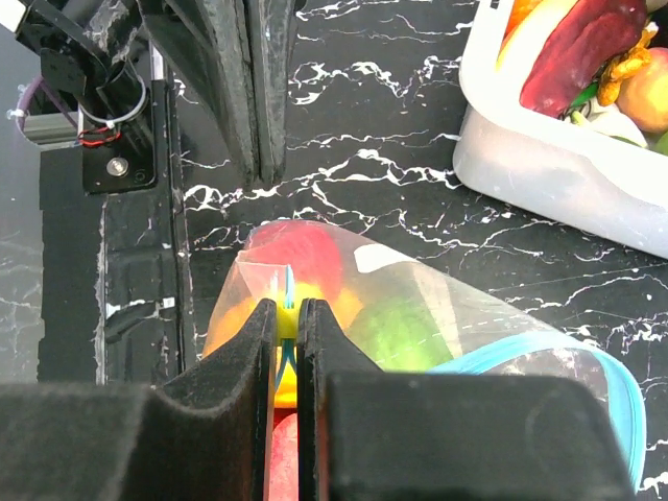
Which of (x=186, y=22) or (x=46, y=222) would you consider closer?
(x=186, y=22)

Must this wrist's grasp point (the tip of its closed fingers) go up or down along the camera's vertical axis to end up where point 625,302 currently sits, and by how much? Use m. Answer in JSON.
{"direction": "down", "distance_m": 0.029}

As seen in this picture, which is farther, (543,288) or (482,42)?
(543,288)

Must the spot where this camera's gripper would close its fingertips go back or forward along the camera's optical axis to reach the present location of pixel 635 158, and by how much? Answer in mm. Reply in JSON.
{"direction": "forward", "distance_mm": 152}

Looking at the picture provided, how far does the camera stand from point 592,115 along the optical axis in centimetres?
45.2

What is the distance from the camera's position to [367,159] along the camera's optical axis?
0.45 m

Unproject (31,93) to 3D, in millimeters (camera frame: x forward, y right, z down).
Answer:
(455, -314, -163)

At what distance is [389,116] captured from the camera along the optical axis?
1.547 ft

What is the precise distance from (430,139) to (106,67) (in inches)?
11.91

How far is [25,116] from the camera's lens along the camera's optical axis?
446mm

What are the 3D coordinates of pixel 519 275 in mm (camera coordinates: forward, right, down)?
(423, 170, 23)

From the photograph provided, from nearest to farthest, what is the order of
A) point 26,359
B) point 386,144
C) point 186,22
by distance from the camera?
1. point 186,22
2. point 26,359
3. point 386,144

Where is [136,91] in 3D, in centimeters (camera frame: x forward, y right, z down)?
(41.1, -18.3, -14.7)

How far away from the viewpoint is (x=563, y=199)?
38.8 centimetres

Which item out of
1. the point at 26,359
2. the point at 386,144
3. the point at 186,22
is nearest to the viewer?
the point at 186,22

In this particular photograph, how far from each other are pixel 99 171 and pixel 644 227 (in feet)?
1.59

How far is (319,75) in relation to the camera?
48.4 cm

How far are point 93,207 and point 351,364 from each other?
1.342ft

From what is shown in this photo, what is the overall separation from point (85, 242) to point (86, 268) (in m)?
0.03

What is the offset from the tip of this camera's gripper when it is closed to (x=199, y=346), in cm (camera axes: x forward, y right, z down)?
(23.6, -10.2, 6.4)

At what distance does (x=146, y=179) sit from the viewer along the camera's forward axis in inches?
16.79

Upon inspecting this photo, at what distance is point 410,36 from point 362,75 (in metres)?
0.08

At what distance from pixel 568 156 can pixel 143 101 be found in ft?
1.22

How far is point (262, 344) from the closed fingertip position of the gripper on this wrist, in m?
0.05

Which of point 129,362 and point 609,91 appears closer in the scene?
point 129,362

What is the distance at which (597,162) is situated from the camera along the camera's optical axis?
311mm

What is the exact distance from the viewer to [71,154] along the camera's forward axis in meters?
0.44
